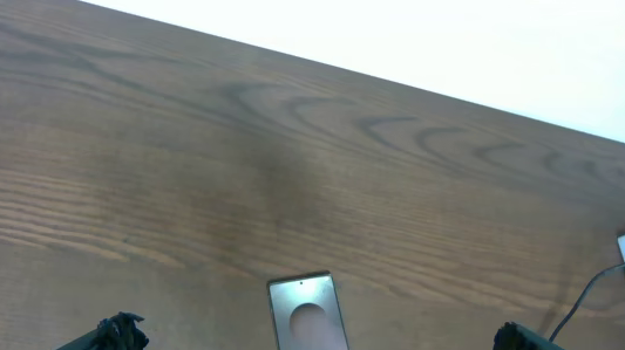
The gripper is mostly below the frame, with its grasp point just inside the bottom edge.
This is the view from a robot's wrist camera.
The lateral offset of the phone from the gripper fingertips is 1.1 cm to the left.
Ignoring sideways offset, the phone is ahead of the fingertips along the tool axis by 25.8 cm.
